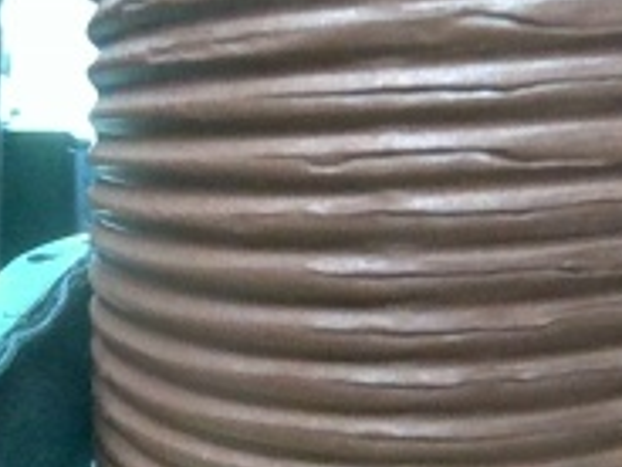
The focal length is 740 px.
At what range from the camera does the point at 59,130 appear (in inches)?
55.60

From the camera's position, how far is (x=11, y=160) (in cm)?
138.3

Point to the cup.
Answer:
(454,245)

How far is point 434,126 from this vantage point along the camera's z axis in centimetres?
5.2

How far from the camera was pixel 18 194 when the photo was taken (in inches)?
54.84

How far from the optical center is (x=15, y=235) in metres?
1.399

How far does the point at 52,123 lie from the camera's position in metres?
1.438
